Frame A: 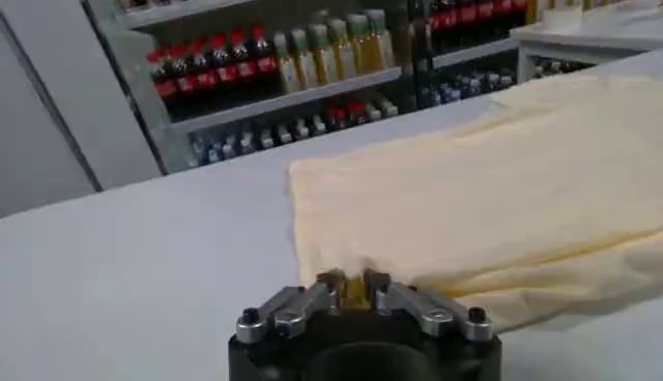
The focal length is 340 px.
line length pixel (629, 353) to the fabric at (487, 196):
17 centimeters
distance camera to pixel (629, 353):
17 centimeters
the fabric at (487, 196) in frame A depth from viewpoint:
32 centimeters
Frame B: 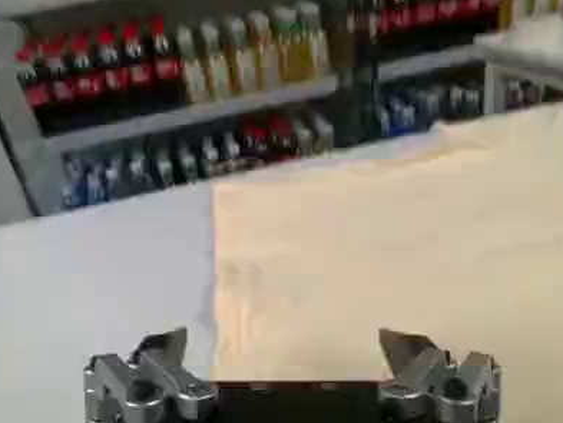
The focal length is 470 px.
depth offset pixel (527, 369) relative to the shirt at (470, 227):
-16 centimeters
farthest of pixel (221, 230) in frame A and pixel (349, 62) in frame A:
Pixel (349, 62) in frame A
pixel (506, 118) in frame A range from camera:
46 centimeters
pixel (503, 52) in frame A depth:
145 centimeters
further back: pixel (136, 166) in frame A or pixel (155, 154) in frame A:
Pixel (136, 166) in frame A
